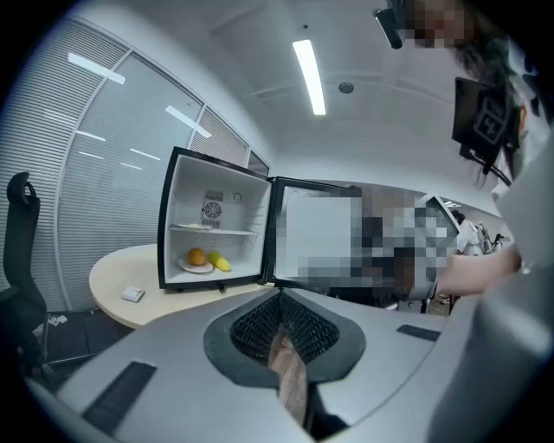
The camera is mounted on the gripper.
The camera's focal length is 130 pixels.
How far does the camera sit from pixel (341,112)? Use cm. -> 213.0 centimetres
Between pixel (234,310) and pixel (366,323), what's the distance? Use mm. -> 73 millimetres
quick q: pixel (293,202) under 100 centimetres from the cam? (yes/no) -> yes
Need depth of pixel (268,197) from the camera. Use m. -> 0.559 metres
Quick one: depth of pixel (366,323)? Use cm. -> 4.9 centimetres
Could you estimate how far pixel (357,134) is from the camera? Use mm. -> 2194 millimetres
